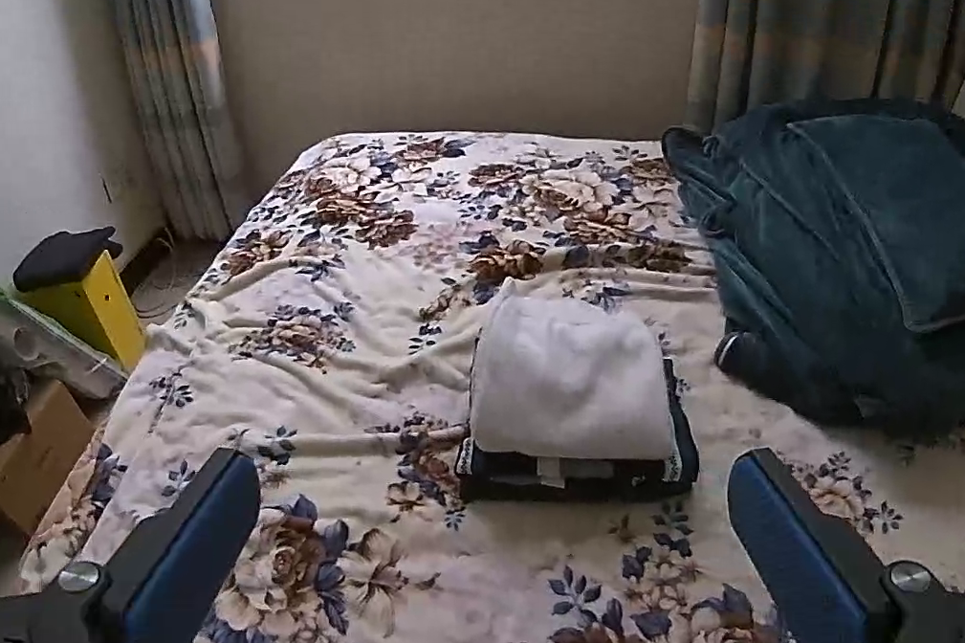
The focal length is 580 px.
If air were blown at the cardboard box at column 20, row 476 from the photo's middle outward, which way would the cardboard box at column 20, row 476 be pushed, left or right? left
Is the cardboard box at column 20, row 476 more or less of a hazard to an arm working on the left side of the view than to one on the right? more
